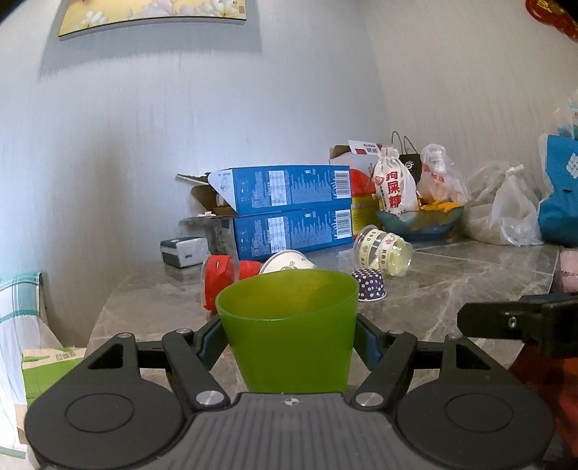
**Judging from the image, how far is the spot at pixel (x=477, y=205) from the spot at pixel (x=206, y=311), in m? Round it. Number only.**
0.66

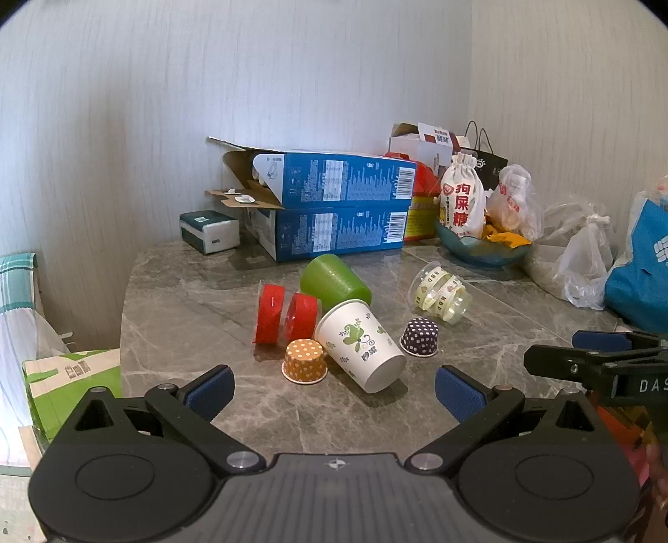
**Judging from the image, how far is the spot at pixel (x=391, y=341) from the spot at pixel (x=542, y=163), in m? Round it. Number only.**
0.96

